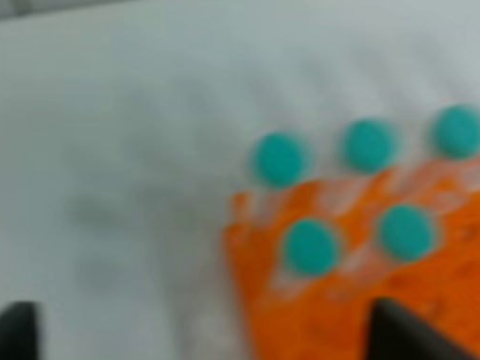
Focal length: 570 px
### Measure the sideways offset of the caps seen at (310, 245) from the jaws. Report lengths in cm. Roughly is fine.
right 4 centimeters

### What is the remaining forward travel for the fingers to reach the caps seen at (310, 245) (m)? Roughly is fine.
around 0.07 meters

